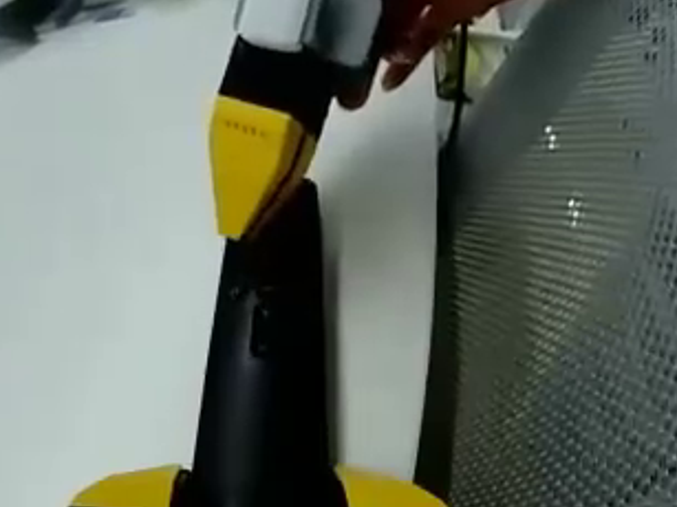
the spot at pixel 239,93 depth estimate (cm): 13.8
the spot at pixel 148,283/the spot at pixel 221,148 farther from lens: spot at pixel 148,283
deeper object, the spot at pixel 431,212 vs the spot at pixel 347,492: spot at pixel 431,212
the spot at pixel 428,270 camera range (cm): 19.4
the spot at pixel 239,93 distance from the spot at pixel 347,492 (cm): 11.7
Euclidean the spot at pixel 148,283–the spot at pixel 428,340 (cm): 11.4
the spot at pixel 428,340 depth from viewpoint (cm): 17.0
real distance the spot at pixel 221,148 to the spot at pixel 428,270 (cm): 9.9
